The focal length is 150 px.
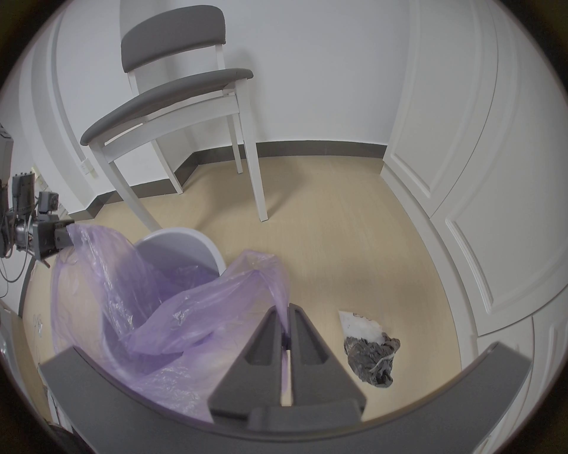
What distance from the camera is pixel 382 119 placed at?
2.106 ft

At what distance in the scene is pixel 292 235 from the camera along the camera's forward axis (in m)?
0.487

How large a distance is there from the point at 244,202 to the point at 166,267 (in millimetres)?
397

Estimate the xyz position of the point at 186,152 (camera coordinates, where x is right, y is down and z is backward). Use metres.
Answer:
(-0.548, -0.429, -0.721)

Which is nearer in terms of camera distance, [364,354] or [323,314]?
[364,354]

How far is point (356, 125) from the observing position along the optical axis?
27.15 inches

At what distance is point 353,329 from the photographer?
26.6cm

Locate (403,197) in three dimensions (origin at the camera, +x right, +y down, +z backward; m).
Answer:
(0.500, -0.128, -0.536)

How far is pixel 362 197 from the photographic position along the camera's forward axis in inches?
23.17

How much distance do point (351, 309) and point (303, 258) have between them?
190 mm

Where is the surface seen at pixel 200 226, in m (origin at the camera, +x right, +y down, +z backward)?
(-0.314, -0.006, -0.532)

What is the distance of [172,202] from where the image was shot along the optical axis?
2.104ft

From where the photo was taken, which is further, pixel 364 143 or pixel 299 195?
pixel 364 143

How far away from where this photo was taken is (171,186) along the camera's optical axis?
65.2cm

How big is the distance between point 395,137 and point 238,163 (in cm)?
73.0

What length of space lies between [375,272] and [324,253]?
0.522 feet

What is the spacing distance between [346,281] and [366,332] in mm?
152

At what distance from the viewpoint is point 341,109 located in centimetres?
63.1

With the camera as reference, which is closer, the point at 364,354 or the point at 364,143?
the point at 364,354

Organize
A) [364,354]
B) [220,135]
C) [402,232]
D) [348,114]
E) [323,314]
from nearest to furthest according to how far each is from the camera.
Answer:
[364,354] < [323,314] < [402,232] < [348,114] < [220,135]

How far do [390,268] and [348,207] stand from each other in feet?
0.882

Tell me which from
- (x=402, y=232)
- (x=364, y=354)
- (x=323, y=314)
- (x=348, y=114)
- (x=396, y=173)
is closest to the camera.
(x=364, y=354)

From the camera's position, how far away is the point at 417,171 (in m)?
0.420
